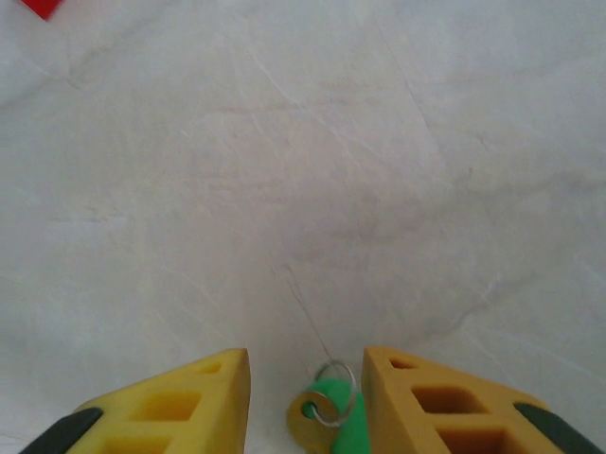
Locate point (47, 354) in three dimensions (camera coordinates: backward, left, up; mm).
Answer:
(-139, 94, -47)

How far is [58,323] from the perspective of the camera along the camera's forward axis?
141 mm

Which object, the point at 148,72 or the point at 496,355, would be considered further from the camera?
the point at 148,72

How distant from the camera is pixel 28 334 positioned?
0.14m

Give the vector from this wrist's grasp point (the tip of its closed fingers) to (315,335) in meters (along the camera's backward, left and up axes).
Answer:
(-0.026, -0.004, 0.001)

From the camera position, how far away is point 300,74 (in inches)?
5.54

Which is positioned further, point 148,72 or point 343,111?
point 148,72

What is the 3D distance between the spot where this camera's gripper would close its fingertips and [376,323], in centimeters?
3.2

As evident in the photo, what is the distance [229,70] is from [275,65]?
0.02m

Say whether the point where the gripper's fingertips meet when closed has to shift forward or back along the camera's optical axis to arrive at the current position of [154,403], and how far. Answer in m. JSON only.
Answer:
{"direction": "back", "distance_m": 0.022}

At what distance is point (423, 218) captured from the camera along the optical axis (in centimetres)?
11.9

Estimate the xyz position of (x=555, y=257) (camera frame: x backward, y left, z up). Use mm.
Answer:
(-108, -75, -9)

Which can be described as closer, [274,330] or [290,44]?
[274,330]

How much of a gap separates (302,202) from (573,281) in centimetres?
8.4

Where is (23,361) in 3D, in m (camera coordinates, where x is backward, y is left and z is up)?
(-0.140, 0.105, -0.051)

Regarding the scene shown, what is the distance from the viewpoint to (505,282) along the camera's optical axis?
11.0 cm

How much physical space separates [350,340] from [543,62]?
0.362 ft

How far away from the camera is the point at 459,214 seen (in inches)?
4.60

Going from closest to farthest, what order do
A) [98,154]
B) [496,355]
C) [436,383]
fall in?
1. [436,383]
2. [496,355]
3. [98,154]

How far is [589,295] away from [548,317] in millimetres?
13

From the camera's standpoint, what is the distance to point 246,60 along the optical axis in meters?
0.15

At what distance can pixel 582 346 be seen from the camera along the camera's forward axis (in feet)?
0.33

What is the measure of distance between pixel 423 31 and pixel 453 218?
0.229 ft

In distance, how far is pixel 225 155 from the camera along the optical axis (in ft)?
0.46

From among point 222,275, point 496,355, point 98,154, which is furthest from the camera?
point 98,154

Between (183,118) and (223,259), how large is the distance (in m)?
0.06

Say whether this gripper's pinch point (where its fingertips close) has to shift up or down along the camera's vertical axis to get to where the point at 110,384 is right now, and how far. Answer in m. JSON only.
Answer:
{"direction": "down", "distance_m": 0.020}
